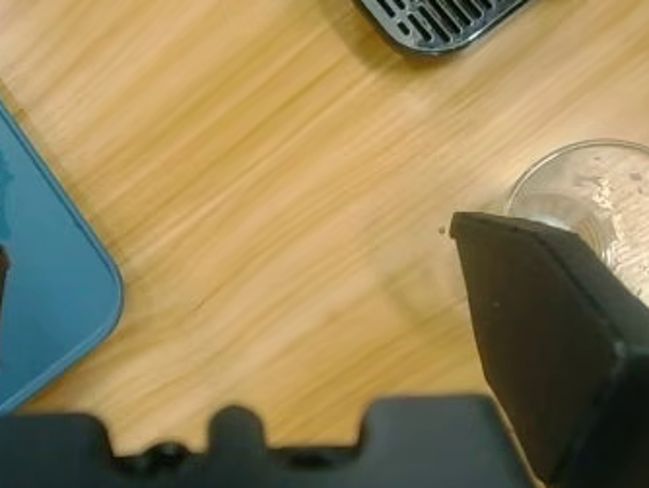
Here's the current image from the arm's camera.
Question: Estimate the distance that separates the spot at pixel (259, 245) and the spot at pixel (319, 306).
A: 6.9 centimeters
B: 3.3 centimeters
C: 4.7 centimeters
D: 2.2 centimeters
Answer: C

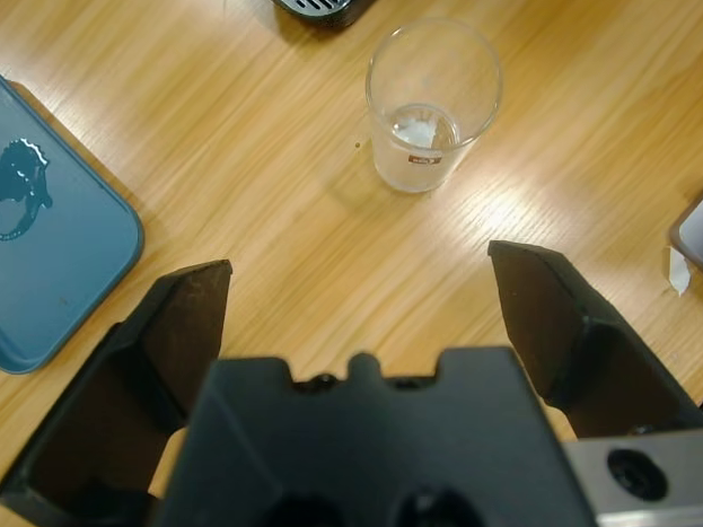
Question: Estimate the distance that separates the spot at pixel (524, 112) and the spot at pixel (611, 14).
A: 10.7 centimeters
B: 6.8 centimeters
C: 16.7 centimeters
D: 26.1 centimeters
Answer: A

